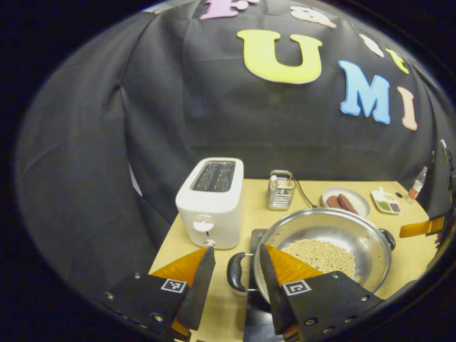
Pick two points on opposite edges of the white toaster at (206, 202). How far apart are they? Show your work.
Physical size: about 12.7 cm
Opposite edges: (175, 202), (241, 203)
Size in pixels = sqrt((241 - 175)^2 + (203 - 202)^2) = 66 px
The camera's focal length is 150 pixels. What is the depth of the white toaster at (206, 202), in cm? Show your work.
Distance from the camera = focal length * physical size / size in pixels = 150 * 12.7 / 66 = 28.9 cm
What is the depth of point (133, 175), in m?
0.663
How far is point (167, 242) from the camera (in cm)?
34.8
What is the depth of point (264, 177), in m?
0.679
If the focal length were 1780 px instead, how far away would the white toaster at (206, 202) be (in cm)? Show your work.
Distance from the camera = focal length * physical size / size in pixels = 1780 * 12.7 / 66 = 342.5 cm
